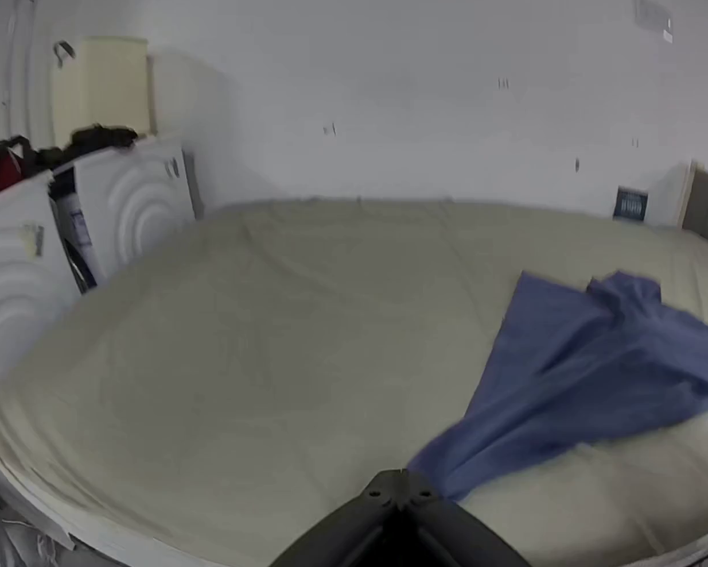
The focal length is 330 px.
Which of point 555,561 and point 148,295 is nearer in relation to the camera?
point 555,561

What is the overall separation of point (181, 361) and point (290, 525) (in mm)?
273

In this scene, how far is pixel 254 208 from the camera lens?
1.127 meters

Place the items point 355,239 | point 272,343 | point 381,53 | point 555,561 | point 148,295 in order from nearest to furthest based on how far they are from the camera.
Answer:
point 555,561 < point 272,343 < point 148,295 < point 355,239 < point 381,53

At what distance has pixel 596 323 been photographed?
0.383 m

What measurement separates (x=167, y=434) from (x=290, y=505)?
0.537 ft

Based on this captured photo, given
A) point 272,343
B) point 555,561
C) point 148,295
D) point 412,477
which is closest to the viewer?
point 412,477

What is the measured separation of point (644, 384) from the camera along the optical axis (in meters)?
0.270

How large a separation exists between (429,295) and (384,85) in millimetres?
987

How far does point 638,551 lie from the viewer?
123mm

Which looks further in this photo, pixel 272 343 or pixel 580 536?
pixel 272 343

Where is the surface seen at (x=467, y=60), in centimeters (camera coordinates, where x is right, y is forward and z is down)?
(38.3, 100.3, -85.3)

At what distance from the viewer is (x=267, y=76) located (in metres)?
1.146

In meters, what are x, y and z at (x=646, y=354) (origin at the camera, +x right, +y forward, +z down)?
(0.382, 0.303, 0.081)

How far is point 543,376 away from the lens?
0.306 m

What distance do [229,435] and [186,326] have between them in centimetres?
23.7

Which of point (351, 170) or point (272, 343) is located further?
point (351, 170)

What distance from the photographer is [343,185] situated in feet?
4.286

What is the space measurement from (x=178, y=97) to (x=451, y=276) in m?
1.454

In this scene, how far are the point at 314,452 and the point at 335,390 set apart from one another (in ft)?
0.259

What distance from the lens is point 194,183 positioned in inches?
55.22

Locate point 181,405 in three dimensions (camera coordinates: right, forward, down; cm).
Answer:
(-20.0, 32.3, 13.0)

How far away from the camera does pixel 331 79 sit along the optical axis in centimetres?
112.2
